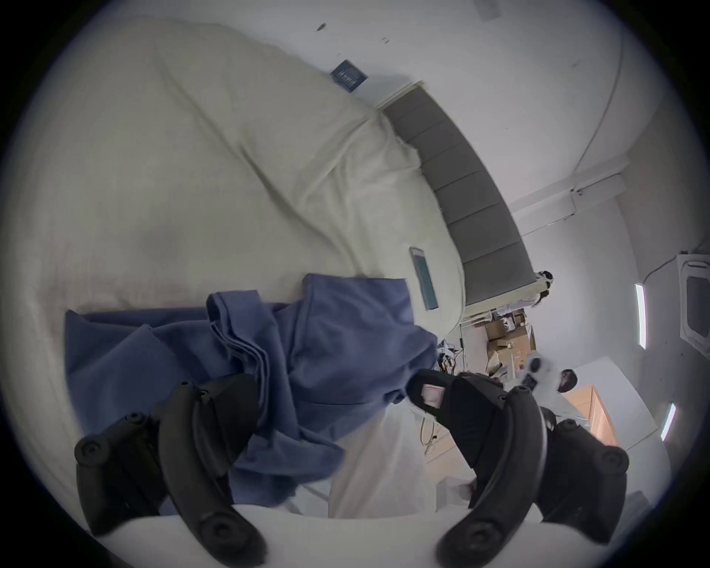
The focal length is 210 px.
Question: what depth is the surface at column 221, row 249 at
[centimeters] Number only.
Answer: 17.0

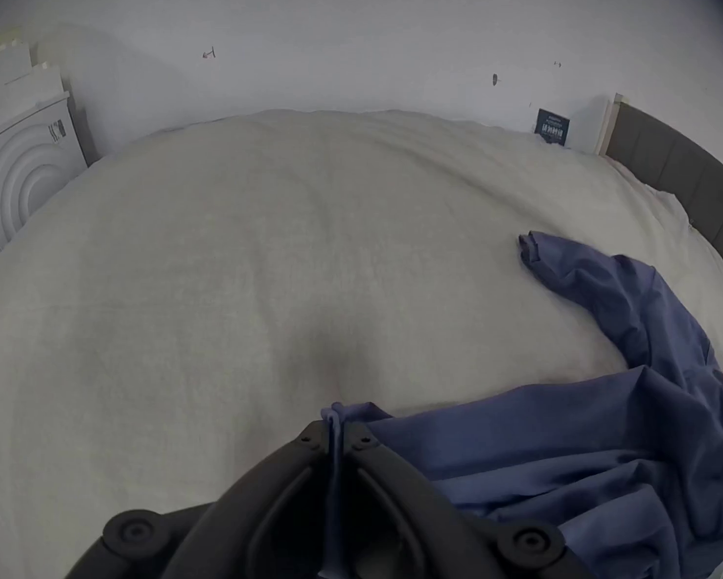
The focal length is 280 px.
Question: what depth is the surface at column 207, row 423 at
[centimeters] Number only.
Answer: 12.8

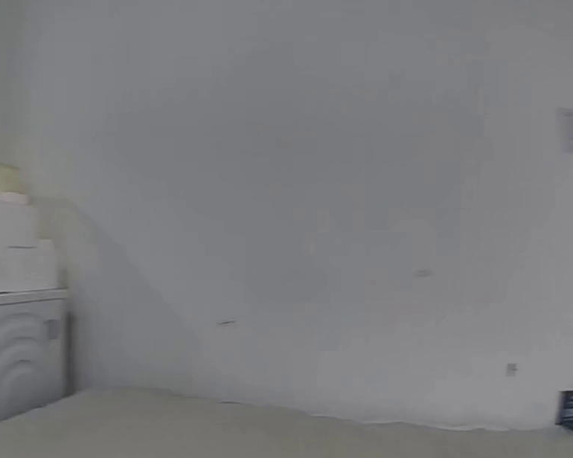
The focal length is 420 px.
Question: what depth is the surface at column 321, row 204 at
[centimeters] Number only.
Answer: 143.2

